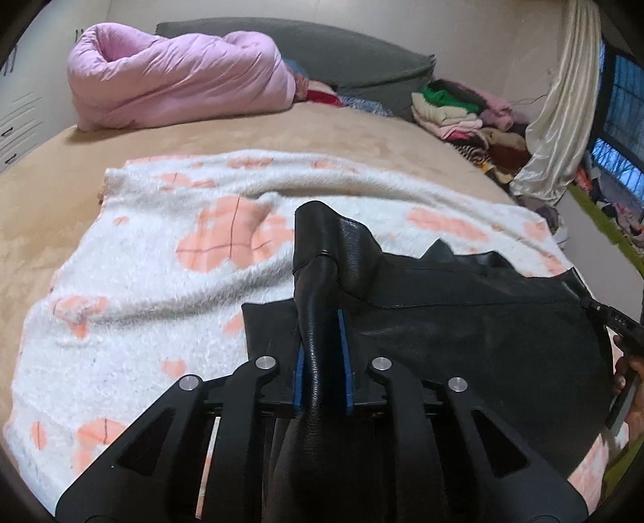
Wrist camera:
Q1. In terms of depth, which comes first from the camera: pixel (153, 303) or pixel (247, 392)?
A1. Pixel (247, 392).

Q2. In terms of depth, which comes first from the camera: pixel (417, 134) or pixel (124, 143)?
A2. Pixel (124, 143).

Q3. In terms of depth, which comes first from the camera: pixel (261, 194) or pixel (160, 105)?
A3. Pixel (261, 194).

